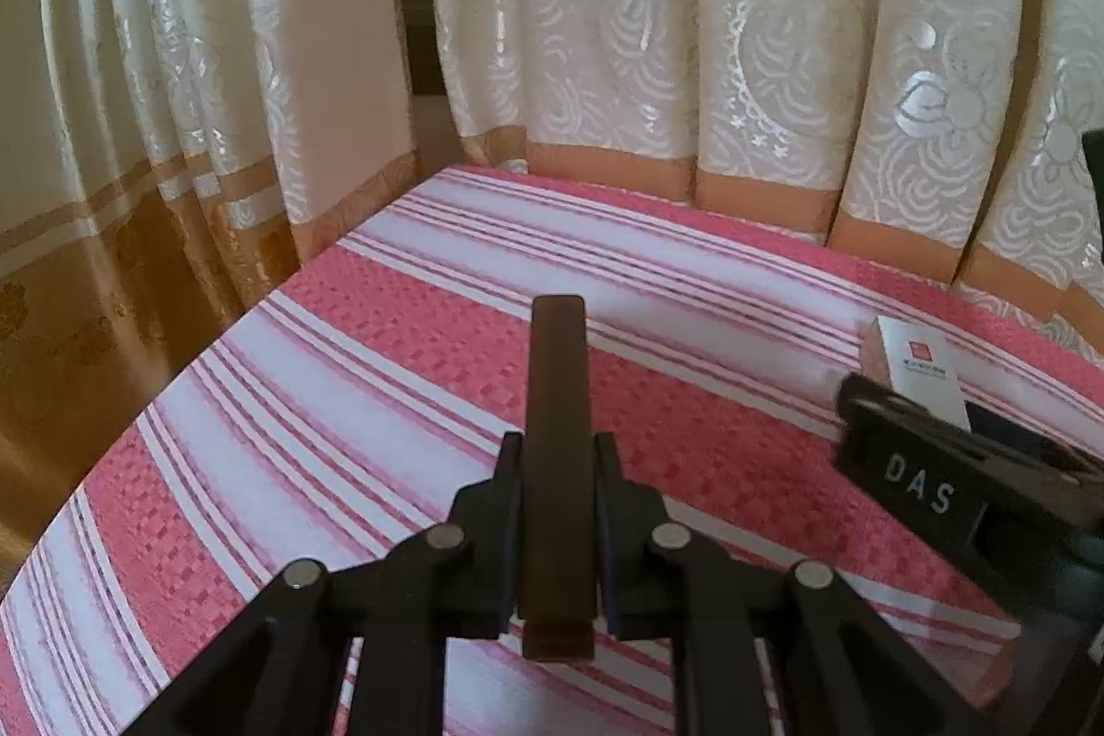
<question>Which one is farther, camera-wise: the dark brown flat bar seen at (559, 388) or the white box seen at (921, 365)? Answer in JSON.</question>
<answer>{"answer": "white box"}</answer>
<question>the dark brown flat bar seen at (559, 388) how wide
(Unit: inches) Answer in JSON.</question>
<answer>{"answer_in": 0.6}</answer>
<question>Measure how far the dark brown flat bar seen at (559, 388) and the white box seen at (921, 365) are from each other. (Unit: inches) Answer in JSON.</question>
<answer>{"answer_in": 6.3}</answer>
